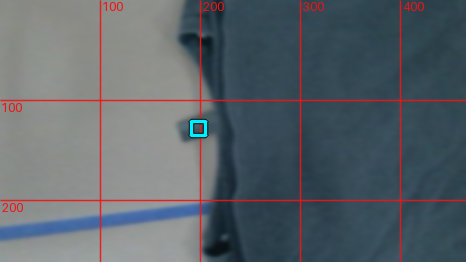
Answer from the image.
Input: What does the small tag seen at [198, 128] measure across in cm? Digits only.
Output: 1.8
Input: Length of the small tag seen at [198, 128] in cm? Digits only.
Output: 3.1
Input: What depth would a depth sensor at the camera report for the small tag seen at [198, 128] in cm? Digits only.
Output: 30.9
